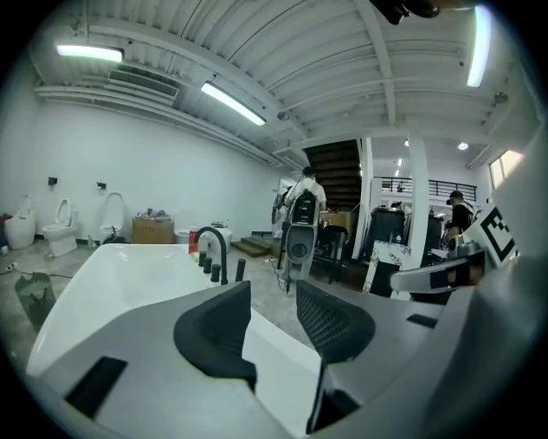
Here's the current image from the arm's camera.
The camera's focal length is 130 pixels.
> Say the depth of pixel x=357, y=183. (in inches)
Somewhere near 154.9 inches.
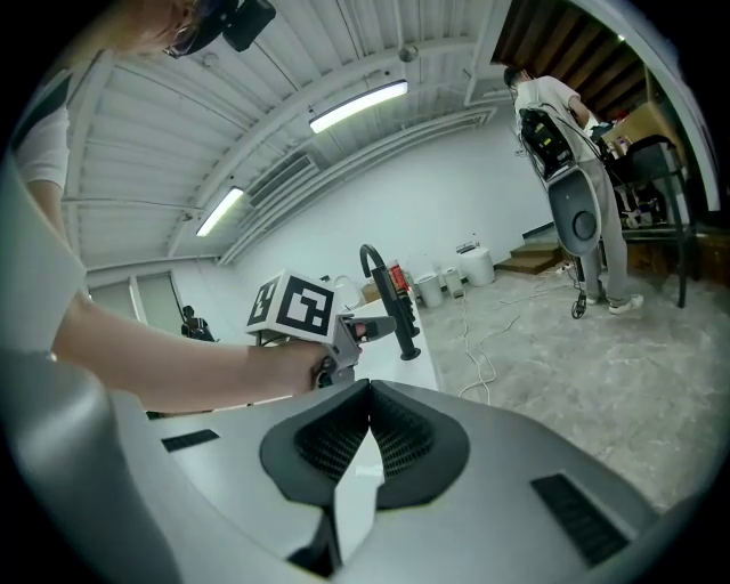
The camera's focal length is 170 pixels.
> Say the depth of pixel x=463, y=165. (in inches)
Somewhere near 125.7 inches.
